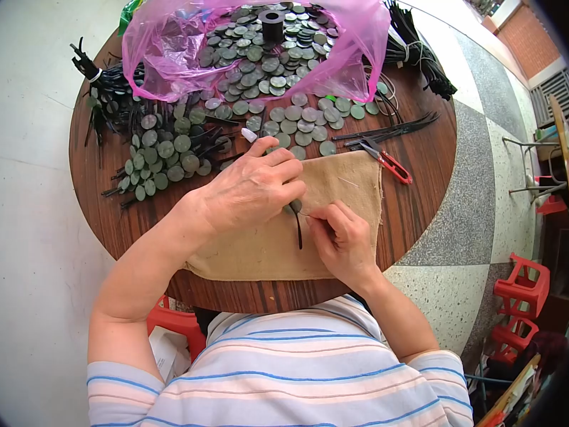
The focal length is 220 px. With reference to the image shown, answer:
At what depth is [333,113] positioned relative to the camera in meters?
0.306

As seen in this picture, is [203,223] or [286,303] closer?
[203,223]

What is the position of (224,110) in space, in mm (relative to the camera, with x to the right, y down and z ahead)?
(-91, -161, 305)

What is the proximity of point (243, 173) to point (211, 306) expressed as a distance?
0.220m

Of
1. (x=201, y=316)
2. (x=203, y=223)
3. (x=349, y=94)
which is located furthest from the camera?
(x=201, y=316)

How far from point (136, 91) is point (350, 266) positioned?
0.373 meters

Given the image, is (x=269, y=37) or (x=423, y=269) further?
(x=423, y=269)

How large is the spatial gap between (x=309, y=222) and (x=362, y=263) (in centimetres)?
8.6

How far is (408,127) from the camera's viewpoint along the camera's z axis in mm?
308

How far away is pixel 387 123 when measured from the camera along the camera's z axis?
312 millimetres

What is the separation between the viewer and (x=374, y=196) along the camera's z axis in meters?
0.308

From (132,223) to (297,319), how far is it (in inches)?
12.24

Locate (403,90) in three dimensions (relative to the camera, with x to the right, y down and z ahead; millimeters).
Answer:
(225, -222, 313)

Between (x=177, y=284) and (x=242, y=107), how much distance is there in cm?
30.2

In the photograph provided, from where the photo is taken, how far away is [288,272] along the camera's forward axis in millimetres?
310

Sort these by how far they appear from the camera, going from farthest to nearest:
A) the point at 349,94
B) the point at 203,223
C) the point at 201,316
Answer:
the point at 201,316, the point at 349,94, the point at 203,223

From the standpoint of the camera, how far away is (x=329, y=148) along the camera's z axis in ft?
1.023

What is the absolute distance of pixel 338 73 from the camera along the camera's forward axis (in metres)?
0.252

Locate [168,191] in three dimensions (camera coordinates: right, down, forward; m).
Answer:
(-0.183, -0.035, 0.311)

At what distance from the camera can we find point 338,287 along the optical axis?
312mm

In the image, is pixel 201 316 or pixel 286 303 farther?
pixel 201 316

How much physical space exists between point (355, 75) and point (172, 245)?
1.024 feet

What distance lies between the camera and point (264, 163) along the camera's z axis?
0.238 metres
